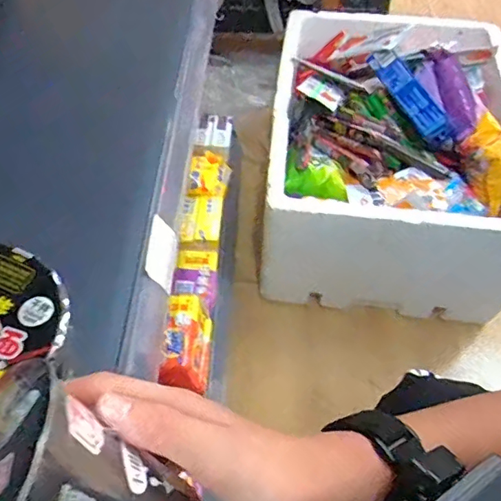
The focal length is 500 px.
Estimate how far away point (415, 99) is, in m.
0.895
